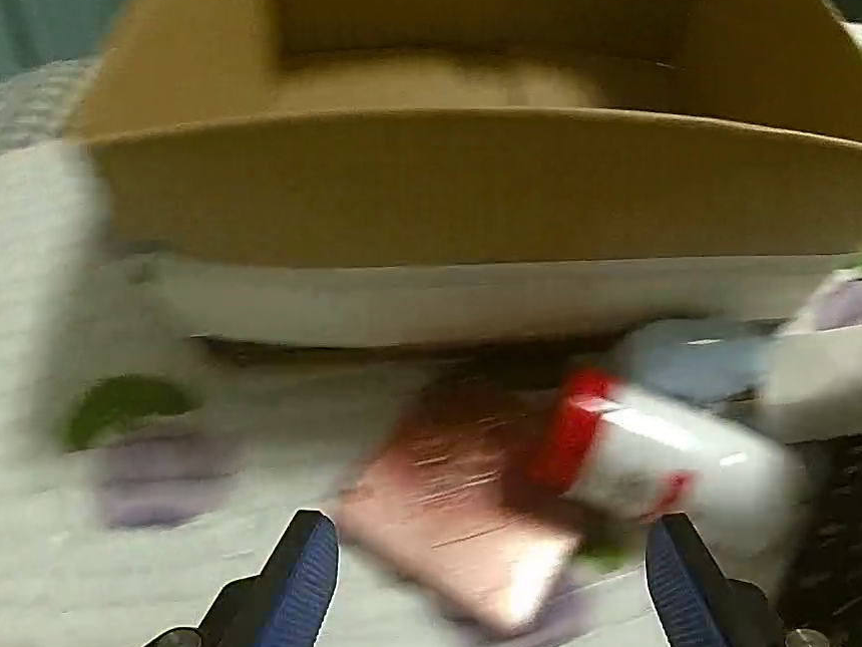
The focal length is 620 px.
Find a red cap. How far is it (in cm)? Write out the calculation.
Location: (574, 424)
Edge pixels: (547, 486), (599, 370)
Apparent size = √((599 - 547)² + (486 - 370)²) = 127 px
True size ≈ 3.6 cm
Depth = focal length · true size / apparent size = 620 · 3.6 / 127 = 17.6 cm
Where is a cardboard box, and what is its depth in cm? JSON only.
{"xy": [670, 94], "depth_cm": 28.3}
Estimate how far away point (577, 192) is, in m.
0.133
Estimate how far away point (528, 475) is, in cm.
18.6
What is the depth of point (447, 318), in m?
0.170
